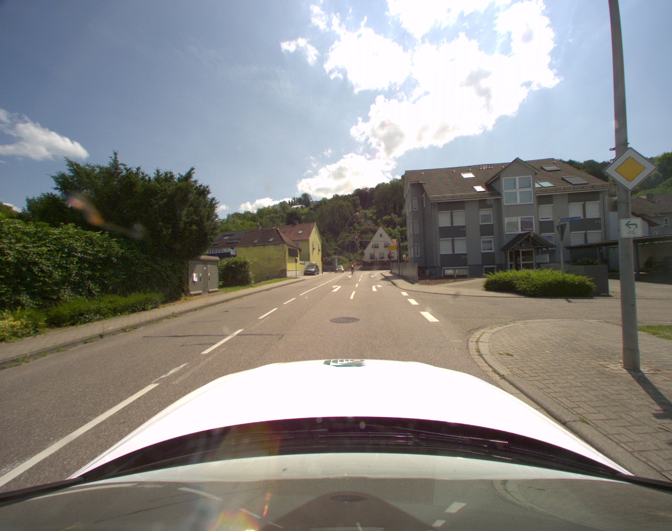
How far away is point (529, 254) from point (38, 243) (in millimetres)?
31187

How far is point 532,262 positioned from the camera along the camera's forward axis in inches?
891

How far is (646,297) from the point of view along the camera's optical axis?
952 centimetres

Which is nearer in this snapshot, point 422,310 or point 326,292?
point 422,310

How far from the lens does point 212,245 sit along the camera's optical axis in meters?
14.1

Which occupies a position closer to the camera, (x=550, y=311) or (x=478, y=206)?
(x=550, y=311)

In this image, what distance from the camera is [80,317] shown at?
747cm

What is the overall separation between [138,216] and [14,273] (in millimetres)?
4372

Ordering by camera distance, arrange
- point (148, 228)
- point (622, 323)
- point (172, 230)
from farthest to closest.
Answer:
1. point (172, 230)
2. point (148, 228)
3. point (622, 323)

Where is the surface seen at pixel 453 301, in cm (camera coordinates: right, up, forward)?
(451, -147, 1011)

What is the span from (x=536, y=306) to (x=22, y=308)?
15.0 metres

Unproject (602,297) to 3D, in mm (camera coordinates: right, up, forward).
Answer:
(10238, -1283, 9834)

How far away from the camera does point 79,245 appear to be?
7.71 metres

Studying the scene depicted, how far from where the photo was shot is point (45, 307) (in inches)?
281

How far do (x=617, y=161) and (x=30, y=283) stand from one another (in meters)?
12.4

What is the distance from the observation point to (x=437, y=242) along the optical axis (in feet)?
79.8

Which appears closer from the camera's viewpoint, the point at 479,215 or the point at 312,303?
the point at 312,303

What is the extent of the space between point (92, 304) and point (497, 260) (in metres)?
27.4

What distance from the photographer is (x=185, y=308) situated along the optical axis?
10072 mm

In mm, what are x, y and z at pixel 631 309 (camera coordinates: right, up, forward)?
(8602, -1346, 7449)

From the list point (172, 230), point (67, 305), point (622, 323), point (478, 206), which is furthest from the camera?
point (478, 206)

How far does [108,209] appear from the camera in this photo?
32.7 feet

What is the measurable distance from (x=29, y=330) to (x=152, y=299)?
3.72 meters
